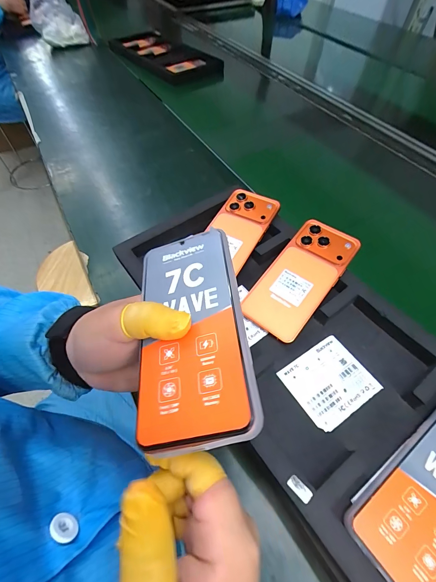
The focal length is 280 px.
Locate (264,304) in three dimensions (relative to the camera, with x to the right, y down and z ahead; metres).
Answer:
(0.056, 0.017, 0.337)

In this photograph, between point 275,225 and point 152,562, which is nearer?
point 152,562

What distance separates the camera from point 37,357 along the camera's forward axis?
0.230 m

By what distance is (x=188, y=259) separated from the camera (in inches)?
9.43

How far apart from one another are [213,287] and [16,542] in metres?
0.197

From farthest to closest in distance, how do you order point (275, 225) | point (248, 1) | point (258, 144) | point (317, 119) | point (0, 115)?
point (248, 1)
point (0, 115)
point (258, 144)
point (317, 119)
point (275, 225)

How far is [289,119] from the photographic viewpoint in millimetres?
856

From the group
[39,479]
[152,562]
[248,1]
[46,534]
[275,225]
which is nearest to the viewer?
[152,562]

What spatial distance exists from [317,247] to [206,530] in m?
0.310

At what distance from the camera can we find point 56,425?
0.284 m

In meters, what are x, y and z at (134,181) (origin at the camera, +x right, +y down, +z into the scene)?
(-0.201, -0.263, 0.673)

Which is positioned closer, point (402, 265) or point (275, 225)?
point (275, 225)

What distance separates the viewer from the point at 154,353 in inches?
7.73

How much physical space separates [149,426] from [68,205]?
62.9 centimetres

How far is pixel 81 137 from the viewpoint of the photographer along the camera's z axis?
0.795 metres

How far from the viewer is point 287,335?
31.4 cm

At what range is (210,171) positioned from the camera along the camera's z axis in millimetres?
649

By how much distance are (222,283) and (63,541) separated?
21.0 cm

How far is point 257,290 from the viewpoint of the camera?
347mm

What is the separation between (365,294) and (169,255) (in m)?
0.235

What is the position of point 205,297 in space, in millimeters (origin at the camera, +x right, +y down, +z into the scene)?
(-9, 5, 210)

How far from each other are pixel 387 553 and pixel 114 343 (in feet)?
0.859
